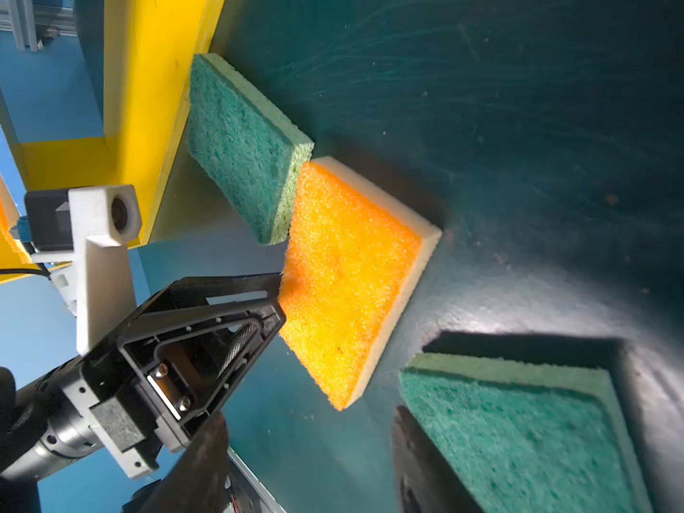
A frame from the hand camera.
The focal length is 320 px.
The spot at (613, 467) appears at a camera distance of 10.1 cm.
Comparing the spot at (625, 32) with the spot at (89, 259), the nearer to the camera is the spot at (625, 32).
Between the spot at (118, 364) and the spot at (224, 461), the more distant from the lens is the spot at (118, 364).
